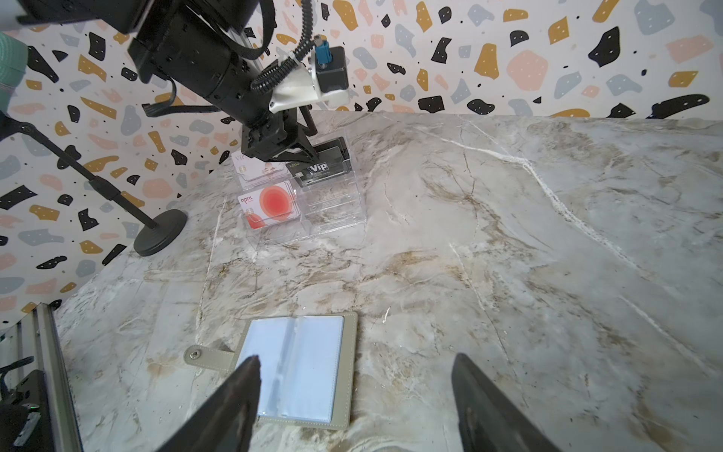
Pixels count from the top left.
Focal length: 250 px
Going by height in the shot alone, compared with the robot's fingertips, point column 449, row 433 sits lower.
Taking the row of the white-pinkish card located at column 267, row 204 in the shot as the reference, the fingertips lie below it.
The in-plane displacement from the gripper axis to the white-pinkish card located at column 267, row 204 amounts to 14.6 cm to the left and 6.7 cm down.
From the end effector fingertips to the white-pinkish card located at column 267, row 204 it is 35.3 cm.
